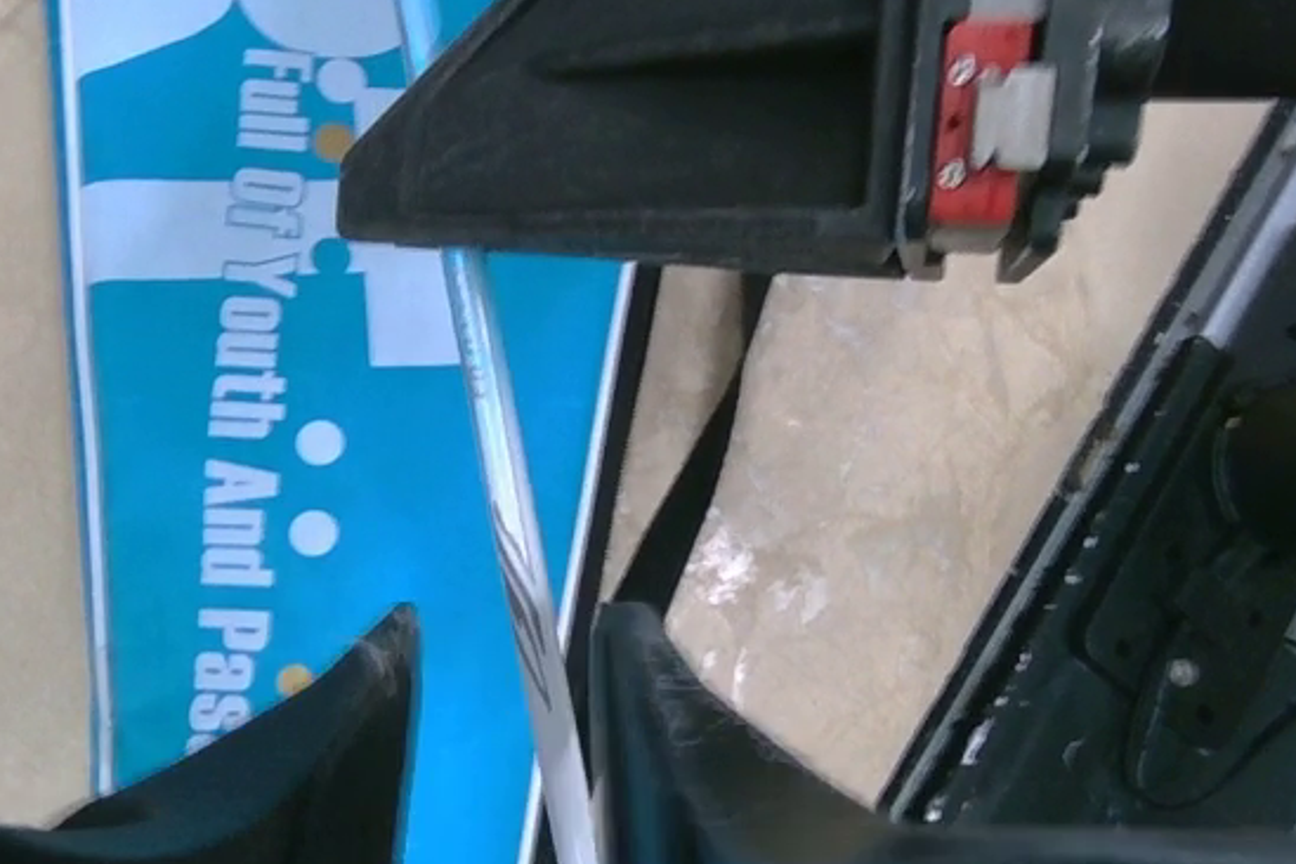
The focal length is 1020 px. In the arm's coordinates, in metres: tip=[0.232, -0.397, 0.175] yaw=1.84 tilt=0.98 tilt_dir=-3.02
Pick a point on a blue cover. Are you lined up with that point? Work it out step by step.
Blue cover: at (277, 447)
Spot straight below the gripper: (437, 610)
Offset right in the picture: about -0.045 m
Offset up in the picture: about 0.044 m
Picture right, in the arm's axes = (cos(yaw), sin(yaw)) = (cos(1.84), sin(1.84)) = (-0.266, 0.964)
Picture up, in the arm's axes = (-sin(yaw), cos(yaw)) = (-0.964, -0.266)
Move = offset right * picture right + offset up * picture up = -0.045 * (-0.266, 0.964) + 0.044 * (-0.964, -0.266) = (-0.030, -0.055) m
Goal = tip + move = (0.232, -0.397) + (-0.030, -0.055) = (0.202, -0.452) m
Length of the move = sqrt((-0.030)^2 + (-0.055)^2) = 0.063 m
Lined up (within 0.02 m)? 0.063 >= 0.02, so no
